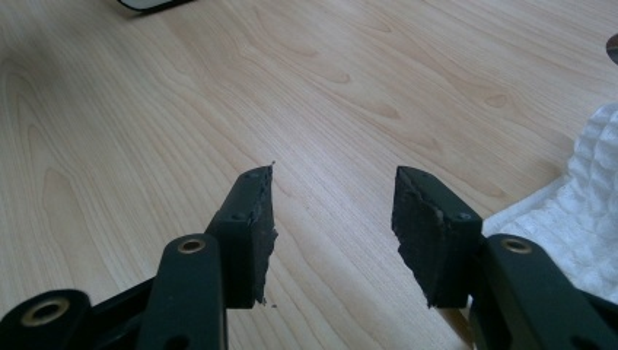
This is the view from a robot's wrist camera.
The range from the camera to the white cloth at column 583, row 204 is 160 mm.
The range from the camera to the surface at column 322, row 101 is 239 mm.
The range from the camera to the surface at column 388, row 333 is 159 mm.
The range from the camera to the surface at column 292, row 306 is 171 mm.
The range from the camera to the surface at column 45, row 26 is 345 mm.
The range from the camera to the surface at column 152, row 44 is 303 mm.
